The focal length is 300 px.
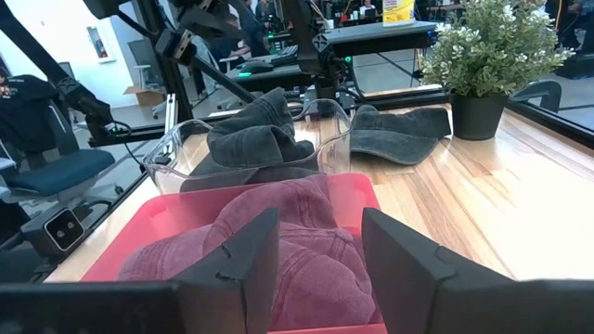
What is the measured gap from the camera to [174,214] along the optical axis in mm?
332

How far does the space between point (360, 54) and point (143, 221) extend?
3.002 ft

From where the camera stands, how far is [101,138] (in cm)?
79.1

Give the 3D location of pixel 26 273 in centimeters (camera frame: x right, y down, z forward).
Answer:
(-33.3, 13.0, 36.8)

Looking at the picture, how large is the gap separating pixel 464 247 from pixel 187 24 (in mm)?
424

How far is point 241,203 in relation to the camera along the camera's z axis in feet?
0.862

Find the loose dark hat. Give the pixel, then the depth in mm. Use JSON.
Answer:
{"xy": [399, 121], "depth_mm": 516}

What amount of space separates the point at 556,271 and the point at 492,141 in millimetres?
286

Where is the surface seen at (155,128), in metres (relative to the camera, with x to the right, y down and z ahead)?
(-0.380, -0.108, 0.810)

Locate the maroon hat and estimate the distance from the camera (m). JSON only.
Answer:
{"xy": [311, 264], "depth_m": 0.205}

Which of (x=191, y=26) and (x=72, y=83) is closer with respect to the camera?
(x=191, y=26)

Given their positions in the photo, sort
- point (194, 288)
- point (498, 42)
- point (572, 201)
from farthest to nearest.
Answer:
point (498, 42) > point (572, 201) > point (194, 288)

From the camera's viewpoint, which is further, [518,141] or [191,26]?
[518,141]

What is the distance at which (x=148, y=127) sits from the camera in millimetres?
820

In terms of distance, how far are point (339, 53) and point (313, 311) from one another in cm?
97.1

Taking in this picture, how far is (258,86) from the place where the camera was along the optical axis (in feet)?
3.480

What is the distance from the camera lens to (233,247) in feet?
0.239

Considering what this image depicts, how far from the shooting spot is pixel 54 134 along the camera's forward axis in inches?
81.50

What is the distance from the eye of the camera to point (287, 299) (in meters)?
0.184
